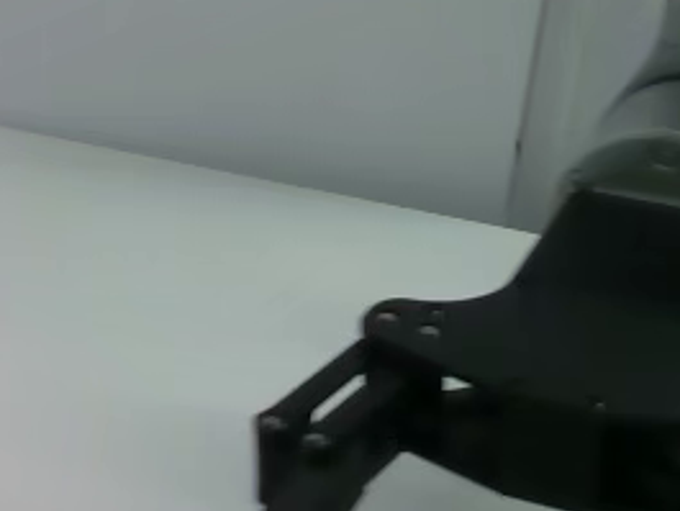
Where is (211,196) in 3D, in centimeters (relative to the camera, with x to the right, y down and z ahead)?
(-6.7, -3.1, 81.4)

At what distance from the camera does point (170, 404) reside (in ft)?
1.832

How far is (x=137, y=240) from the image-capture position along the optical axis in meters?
0.729

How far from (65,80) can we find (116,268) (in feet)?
0.749

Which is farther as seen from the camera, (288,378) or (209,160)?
(209,160)

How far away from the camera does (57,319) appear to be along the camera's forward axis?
2.035ft

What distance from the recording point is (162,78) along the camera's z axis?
2.866ft

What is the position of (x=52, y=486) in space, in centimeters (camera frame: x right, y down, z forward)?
(-9.0, 7.2, 48.8)

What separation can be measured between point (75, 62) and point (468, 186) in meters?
0.232

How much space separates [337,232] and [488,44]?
14.5cm

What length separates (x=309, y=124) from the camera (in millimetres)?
872

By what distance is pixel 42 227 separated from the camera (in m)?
0.725

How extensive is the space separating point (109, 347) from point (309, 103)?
30.3 cm

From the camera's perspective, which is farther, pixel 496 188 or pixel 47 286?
pixel 496 188

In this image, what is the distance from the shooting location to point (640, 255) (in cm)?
34.1

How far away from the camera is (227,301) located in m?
0.667

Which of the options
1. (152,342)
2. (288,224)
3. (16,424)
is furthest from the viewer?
(288,224)

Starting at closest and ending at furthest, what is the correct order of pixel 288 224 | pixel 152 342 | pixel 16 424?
pixel 16 424 < pixel 152 342 < pixel 288 224

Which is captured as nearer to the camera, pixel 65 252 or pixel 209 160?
pixel 65 252

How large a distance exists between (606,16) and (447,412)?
565 mm

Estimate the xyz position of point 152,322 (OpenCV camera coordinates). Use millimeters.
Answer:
(-76, 27, 632)

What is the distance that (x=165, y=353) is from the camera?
0.605 meters

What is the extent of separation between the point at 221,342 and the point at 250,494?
0.128 meters
